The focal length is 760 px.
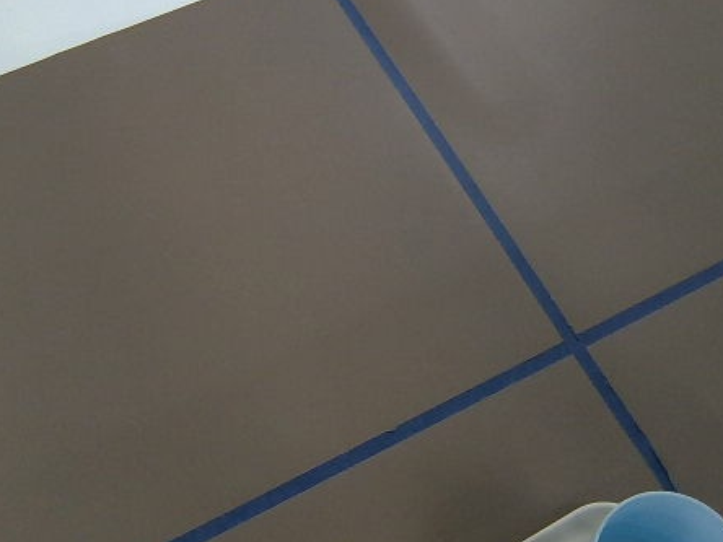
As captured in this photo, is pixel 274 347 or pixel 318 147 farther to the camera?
pixel 318 147

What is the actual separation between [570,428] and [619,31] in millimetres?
333

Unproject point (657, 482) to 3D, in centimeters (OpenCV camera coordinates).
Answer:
(17.9, 12.8, 45.9)

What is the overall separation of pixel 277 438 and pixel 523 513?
0.156m

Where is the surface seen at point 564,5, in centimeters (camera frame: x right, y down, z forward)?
(16.7, -21.9, 62.7)

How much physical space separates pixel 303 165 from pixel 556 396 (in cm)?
24.3

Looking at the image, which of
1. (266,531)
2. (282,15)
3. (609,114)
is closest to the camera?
(266,531)

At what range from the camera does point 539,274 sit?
52.1 centimetres

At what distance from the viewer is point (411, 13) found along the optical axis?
624 mm

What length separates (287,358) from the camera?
49.6 cm

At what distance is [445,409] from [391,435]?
0.125 ft

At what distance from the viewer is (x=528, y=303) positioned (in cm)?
51.1

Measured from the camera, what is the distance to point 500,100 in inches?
23.05

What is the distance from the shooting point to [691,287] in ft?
1.689

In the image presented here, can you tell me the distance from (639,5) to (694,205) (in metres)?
0.191

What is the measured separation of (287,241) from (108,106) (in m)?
0.187

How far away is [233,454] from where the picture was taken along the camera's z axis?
18.47 inches

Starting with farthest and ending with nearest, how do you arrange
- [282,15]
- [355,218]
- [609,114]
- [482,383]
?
[282,15] → [609,114] → [355,218] → [482,383]

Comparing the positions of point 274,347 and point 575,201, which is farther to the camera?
point 575,201

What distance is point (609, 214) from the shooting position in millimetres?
540

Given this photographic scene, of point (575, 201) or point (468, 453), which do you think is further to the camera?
point (575, 201)

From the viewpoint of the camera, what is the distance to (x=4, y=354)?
1.640 ft

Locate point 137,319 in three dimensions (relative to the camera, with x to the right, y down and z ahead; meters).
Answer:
(-0.151, 0.033, 0.509)
